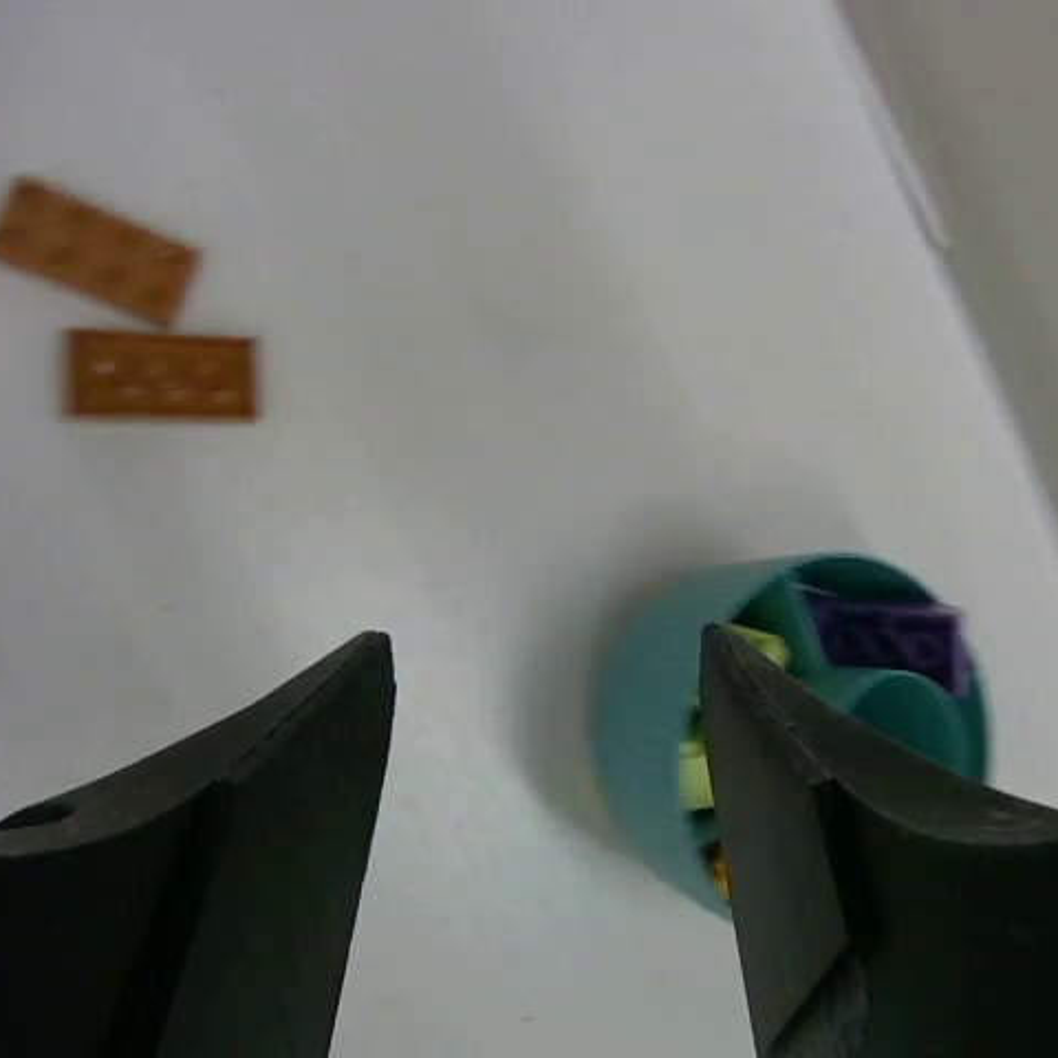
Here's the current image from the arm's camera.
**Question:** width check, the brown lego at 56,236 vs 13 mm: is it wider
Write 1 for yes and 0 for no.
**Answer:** 1

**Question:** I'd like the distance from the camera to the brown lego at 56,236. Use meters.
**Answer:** 0.30 m

